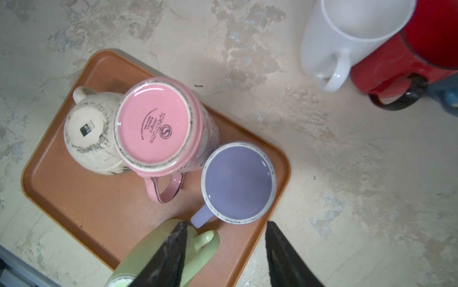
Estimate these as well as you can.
Which way must the pink mug at (x=166, y=129) move to reach the red-lined mug at (x=417, y=58), left or right?
right
Direction check: does moving the red-lined mug at (x=417, y=58) to the purple mug at (x=239, y=178) mean going left or right in the image?
left
If the gripper were moved 20 centimetres forward, would its fingertips pass beyond the red-lined mug at (x=417, y=58)?
yes
Gripper should avoid the red-lined mug at (x=417, y=58). Up or down in the image?
down
Please state whether the red-lined mug at (x=417, y=58) is down or up from the purple mug at (x=239, y=178) in the image frame.
up
Would the gripper's fingertips be past the purple mug at (x=239, y=178) after a 4 centimetres push forward?
no
